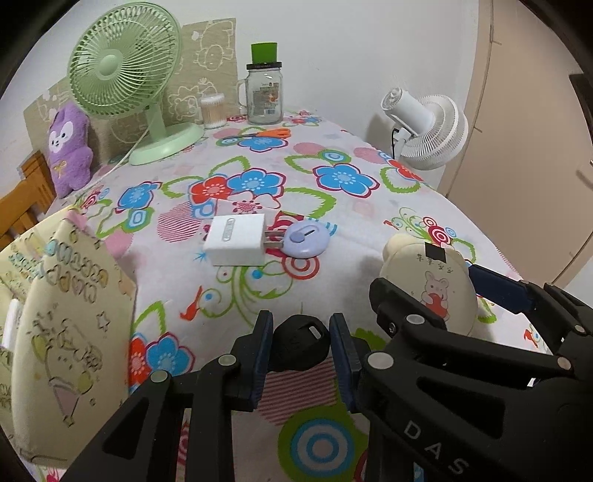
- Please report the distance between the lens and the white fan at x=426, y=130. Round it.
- 53 centimeters
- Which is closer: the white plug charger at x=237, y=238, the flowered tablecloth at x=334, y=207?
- The white plug charger
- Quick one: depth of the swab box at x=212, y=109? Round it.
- 39 centimeters
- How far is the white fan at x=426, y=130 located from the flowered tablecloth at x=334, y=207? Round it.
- 57 centimeters
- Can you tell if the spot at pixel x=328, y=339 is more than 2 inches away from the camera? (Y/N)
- Y
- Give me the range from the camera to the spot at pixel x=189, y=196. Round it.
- 24 centimeters
